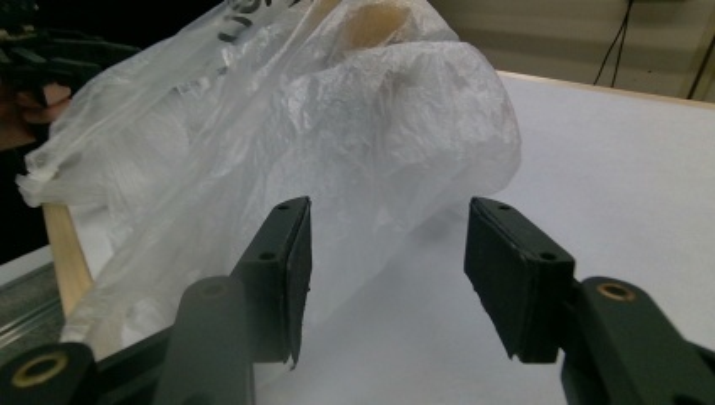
Input: What's the range from the camera to pixel 360,367?
A) 63 mm B) 110 mm C) 330 mm D) 190 mm
Output: D
Input: camera to pixel 653,199 distance pls
A) 419 mm B) 161 mm C) 675 mm D) 260 mm
Output: D
Input: From the camera, how far is pixel 516,29?
A) 1468 mm B) 679 mm
Output: A
Input: Pixel 112,54 is it farther from camera than pixel 17,270?
A) Yes B) No
Output: B
Input: Where along the depth axis is pixel 398,139, counting from the camera?
A) 152 mm B) 78 mm
Output: A
Input: Report the depth value at pixel 397,129.
A) 152 mm B) 40 mm C) 78 mm D) 21 mm
Output: A
Input: Measure the straight-line distance from pixel 397,129 to pixel 360,367.
A) 123 mm B) 184 mm C) 82 mm
Output: A
